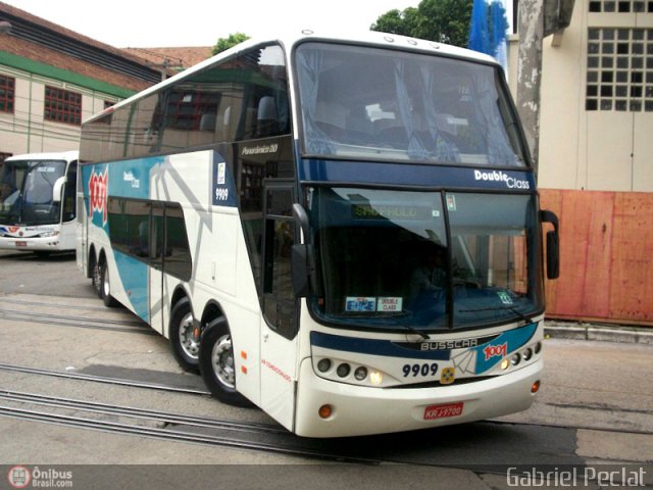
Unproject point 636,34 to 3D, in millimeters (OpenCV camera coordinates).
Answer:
(7456, -5073, 16188)

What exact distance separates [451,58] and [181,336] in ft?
14.7

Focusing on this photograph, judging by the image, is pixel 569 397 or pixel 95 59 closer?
pixel 569 397

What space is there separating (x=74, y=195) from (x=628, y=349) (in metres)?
16.2

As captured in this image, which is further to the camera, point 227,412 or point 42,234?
point 42,234

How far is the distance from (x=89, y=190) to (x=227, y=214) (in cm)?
775

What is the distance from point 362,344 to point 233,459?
147cm

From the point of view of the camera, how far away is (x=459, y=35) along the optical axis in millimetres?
32531

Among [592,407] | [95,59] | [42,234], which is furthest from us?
[95,59]

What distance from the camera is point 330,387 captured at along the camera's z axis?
4.79m

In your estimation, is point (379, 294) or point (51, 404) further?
point (51, 404)

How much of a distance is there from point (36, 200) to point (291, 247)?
56.0ft

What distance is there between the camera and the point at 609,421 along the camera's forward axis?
6.46 m

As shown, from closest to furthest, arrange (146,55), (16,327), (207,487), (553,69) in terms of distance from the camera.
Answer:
(207,487), (16,327), (553,69), (146,55)

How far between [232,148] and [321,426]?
2839 millimetres

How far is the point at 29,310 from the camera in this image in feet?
39.0

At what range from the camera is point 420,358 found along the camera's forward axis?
4.95 m

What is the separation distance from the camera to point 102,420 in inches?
246

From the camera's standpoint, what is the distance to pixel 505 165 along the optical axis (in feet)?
18.5

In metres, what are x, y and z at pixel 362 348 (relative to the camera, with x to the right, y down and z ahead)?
(0.26, 0.74, 4.81)

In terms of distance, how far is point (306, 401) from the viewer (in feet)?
15.8

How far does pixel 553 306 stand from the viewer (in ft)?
36.2

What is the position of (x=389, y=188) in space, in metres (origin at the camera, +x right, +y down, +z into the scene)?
(0.47, -0.42, 5.02)
